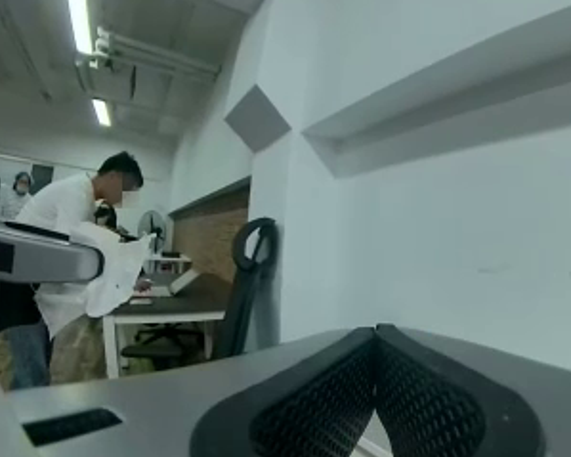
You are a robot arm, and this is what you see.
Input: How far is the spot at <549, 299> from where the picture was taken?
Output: Maybe 39.3 cm.
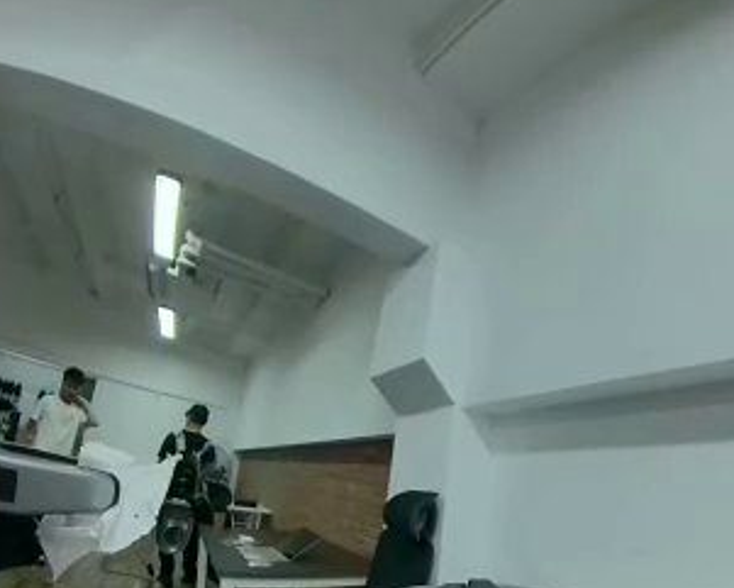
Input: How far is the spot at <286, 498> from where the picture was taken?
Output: Maybe 301.3 cm.
